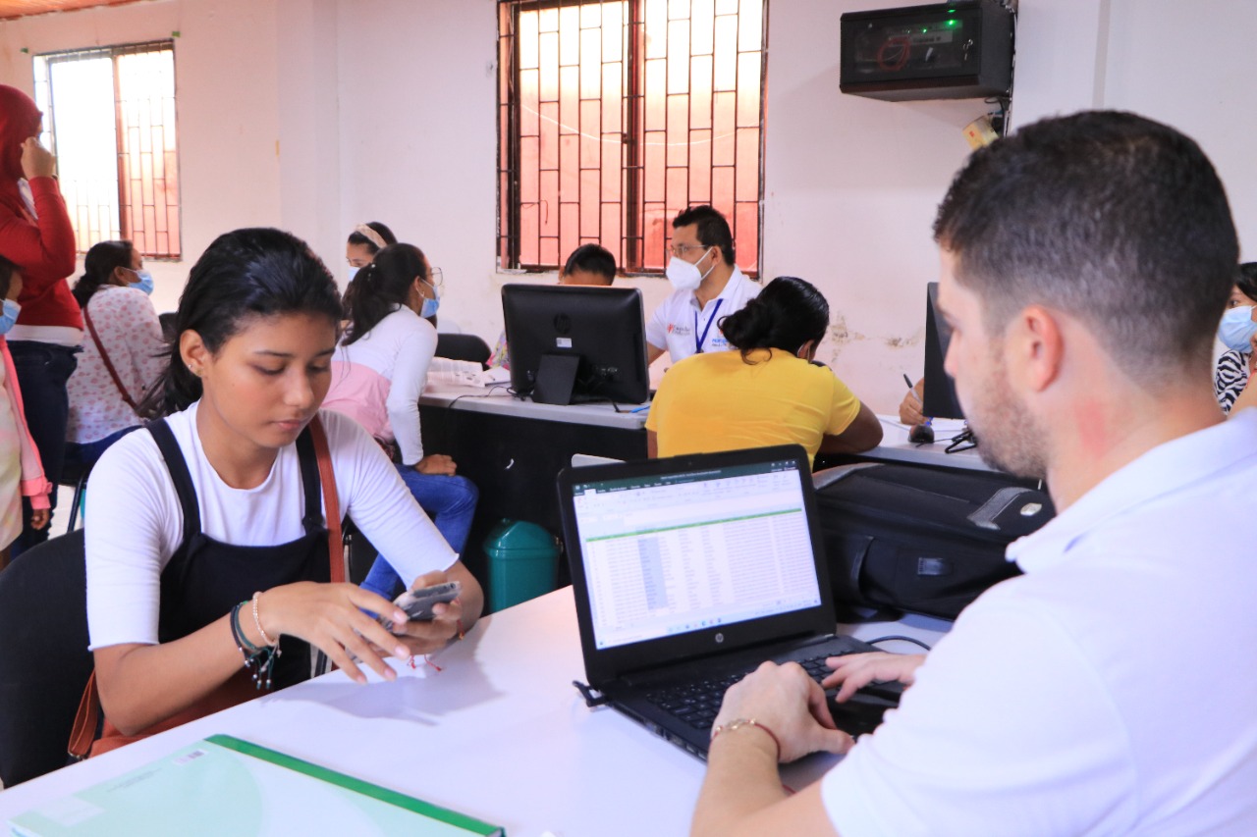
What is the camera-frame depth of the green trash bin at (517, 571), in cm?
350.8
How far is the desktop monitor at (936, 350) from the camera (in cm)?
275.6
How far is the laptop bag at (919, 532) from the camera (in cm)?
160.3
